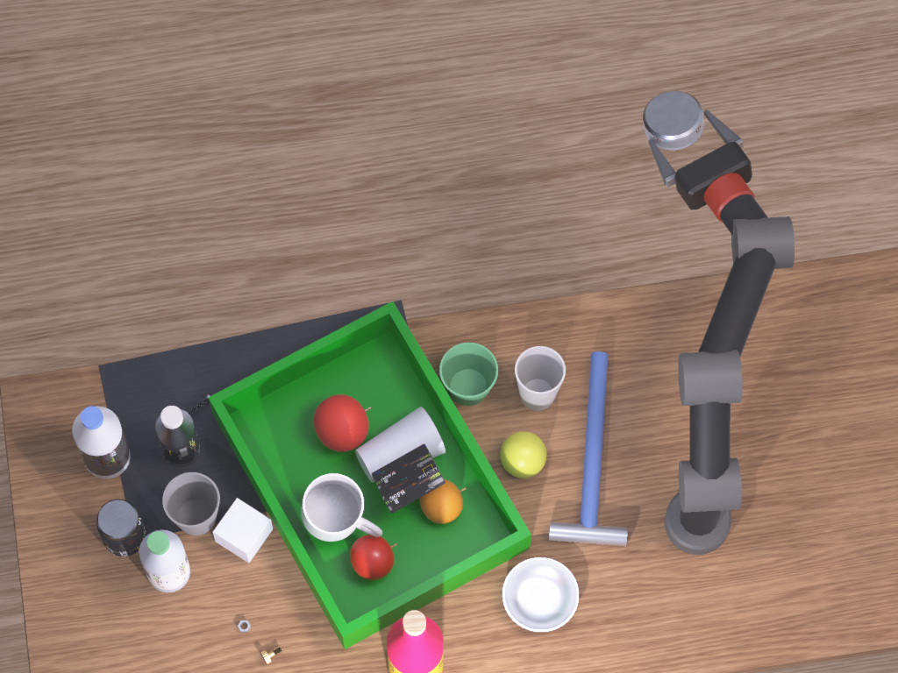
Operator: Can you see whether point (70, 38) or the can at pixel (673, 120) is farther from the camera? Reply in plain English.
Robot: That would be point (70, 38).
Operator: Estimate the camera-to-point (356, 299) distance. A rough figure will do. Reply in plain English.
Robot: Point (356, 299) sits about 470 centimeters away.
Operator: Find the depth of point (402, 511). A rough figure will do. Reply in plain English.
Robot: I'd estimate 383 centimeters.
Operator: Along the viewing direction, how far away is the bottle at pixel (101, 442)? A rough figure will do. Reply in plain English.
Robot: About 372 centimeters.
